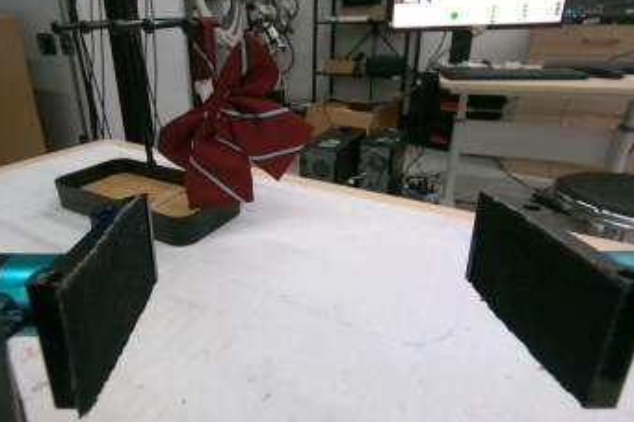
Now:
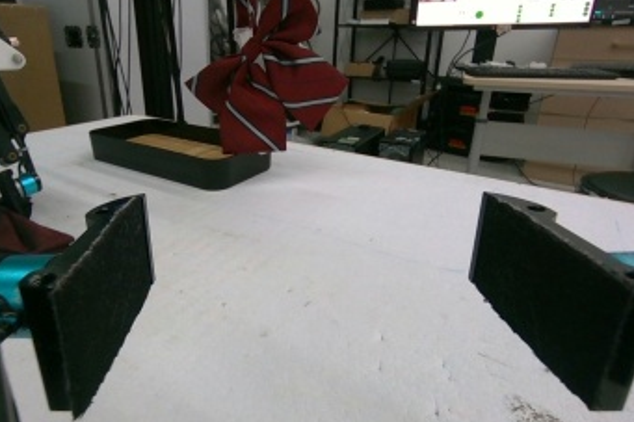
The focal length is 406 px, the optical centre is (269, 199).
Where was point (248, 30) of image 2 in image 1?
[209, 84]
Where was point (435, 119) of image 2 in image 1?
[416, 116]
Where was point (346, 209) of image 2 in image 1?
[313, 266]
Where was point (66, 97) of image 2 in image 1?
[41, 107]
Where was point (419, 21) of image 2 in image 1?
[395, 23]
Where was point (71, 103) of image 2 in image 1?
[48, 110]
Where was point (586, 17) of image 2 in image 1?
[558, 17]
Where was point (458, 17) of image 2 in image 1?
[433, 18]
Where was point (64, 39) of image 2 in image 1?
[36, 47]
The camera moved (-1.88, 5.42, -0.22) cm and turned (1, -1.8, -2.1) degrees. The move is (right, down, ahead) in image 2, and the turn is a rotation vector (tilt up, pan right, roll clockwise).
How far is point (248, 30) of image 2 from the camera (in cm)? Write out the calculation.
In image 1: (209, 84)
Lens distortion: small
Without the rotation = (209, 84) rotated by (-1, 1.8, 2.1) degrees = (226, 90)
Shift in y = 90 - 30 = 60 px
Pixels from centre = 90 - 199 = -109 px
Depth = (focal length * move down - pixels from centre * move ahead) / shift = (406 * 5.42 - (-109) * (-0.22)) / 60 = (2200.52 - 23.98) / 60 = 2176.54 / 60 = 36.3 cm
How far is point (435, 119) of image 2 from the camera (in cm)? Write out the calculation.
In image 1: (416, 116)
Lens distortion: small
Without the rotation = (416, 116) rotated by (-1, 1.8, 2.1) degrees = (433, 128)
Shift in y = 128 - 119 = 9 px, too small to triangulate
Estimated depth ~ 273.3 cm
